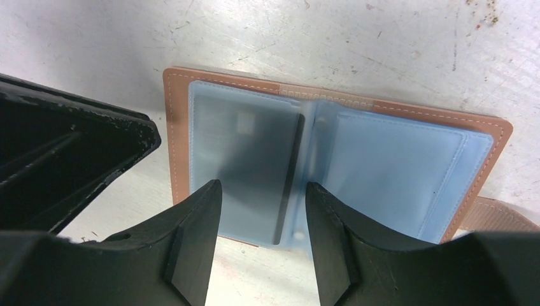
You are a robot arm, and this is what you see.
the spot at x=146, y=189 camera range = 0.180 m
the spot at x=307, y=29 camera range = 0.119 m
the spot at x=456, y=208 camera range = 0.135 m
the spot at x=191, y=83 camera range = 0.136 m
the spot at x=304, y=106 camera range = 0.127 m
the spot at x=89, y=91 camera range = 0.154 m
